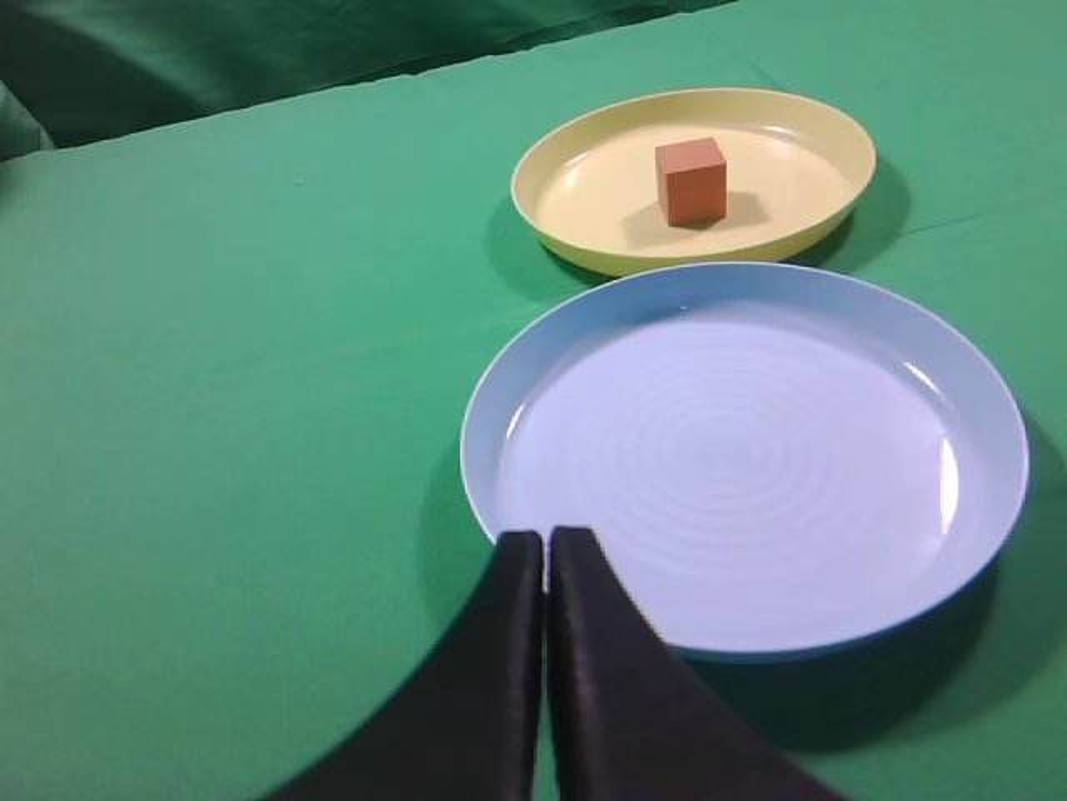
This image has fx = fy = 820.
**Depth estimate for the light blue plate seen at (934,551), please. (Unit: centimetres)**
The camera is 27.0 cm from the light blue plate seen at (934,551).

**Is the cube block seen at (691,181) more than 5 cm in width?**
no

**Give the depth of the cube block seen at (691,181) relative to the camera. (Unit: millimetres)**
Looks like 438 mm.

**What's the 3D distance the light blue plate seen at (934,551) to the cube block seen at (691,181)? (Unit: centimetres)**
That's roughly 23.7 cm.

